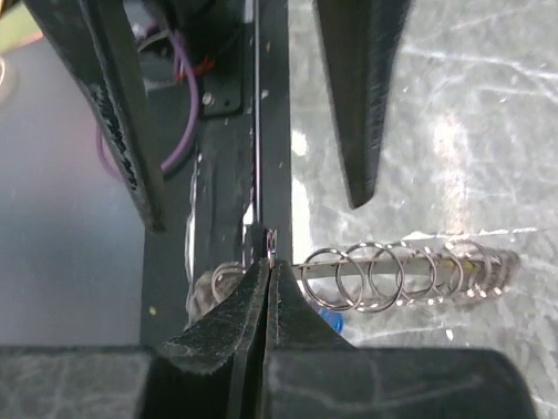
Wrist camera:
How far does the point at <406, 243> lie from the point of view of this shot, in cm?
39cm
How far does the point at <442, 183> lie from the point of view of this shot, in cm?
40cm
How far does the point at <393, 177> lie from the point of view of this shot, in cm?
41cm
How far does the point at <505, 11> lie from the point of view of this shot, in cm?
43cm
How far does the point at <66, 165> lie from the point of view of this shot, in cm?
51cm
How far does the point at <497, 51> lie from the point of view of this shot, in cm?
42cm
